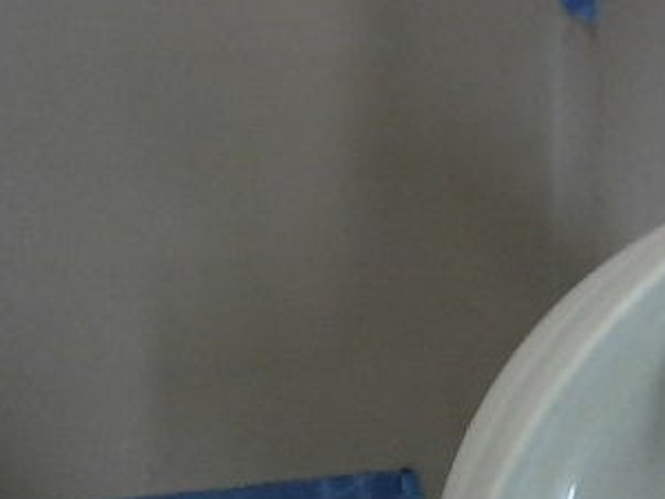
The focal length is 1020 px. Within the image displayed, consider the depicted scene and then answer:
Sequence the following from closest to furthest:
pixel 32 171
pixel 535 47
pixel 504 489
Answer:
pixel 504 489 → pixel 32 171 → pixel 535 47

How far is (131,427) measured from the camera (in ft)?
0.65

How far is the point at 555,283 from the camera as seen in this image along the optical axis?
0.711 ft

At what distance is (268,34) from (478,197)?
54 mm

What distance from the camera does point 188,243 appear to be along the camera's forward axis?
0.649 ft

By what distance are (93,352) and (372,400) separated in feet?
0.19

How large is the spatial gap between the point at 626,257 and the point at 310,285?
67mm

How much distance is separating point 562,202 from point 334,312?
0.05 metres

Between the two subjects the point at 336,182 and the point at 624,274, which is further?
the point at 336,182

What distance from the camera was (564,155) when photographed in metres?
0.21

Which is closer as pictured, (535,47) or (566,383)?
(566,383)

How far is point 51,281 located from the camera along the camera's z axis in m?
0.19

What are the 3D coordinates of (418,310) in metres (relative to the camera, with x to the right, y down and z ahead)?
(0.018, 0.013, 0.210)

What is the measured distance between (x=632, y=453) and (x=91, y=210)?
117mm

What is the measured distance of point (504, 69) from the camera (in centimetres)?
20.9

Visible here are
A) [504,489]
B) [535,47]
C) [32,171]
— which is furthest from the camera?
[535,47]

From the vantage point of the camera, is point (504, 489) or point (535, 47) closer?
point (504, 489)

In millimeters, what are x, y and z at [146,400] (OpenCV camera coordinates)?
(-36, 30, 199)

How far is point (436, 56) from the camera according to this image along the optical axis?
0.20m

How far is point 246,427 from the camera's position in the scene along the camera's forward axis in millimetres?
205

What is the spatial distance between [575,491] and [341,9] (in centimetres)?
10.6

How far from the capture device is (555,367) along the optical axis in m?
0.15

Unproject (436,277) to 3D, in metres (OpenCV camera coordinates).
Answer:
(0.021, 0.006, 0.210)
